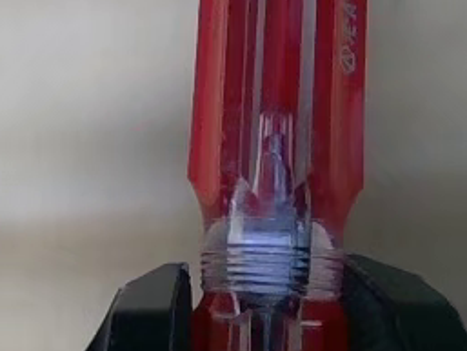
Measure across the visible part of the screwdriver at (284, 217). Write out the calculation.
Physical size ~ 1.9 cm
Edge pixels: (204, 215), (346, 219)
Apparent size = sqrt((346 - 204)**2 + (219 - 215)**2) = 142 px
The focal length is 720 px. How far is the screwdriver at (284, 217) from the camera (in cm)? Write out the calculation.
Depth = focal length * physical size / apparent size = 720 * 1.9 / 142 = 9.6 cm
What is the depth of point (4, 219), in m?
0.150
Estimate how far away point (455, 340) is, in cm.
7.3
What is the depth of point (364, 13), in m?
0.100
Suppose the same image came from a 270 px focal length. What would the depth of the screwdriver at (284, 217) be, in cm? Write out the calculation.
Depth = focal length * physical size / apparent size = 270 * 1.9 / 142 = 3.6 cm
